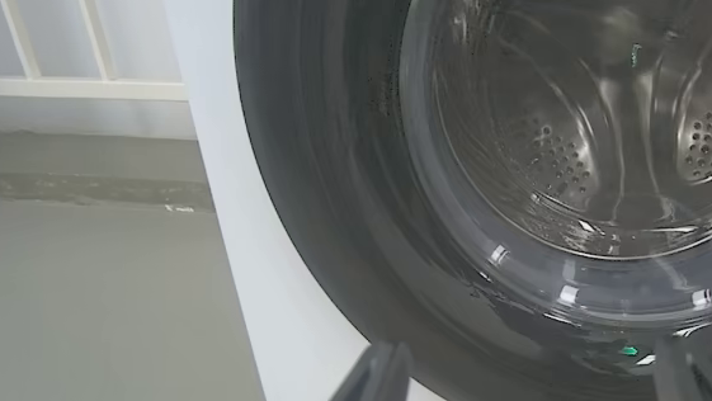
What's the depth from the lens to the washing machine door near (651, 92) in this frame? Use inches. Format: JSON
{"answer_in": 16.1}
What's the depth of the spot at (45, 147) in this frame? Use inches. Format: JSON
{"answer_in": 70.1}
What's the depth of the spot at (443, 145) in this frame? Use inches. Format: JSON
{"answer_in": 18.4}
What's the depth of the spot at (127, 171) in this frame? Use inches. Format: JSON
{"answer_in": 63.0}
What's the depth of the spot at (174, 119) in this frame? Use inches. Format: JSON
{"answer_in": 65.4}
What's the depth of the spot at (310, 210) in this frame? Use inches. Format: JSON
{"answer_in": 17.4}
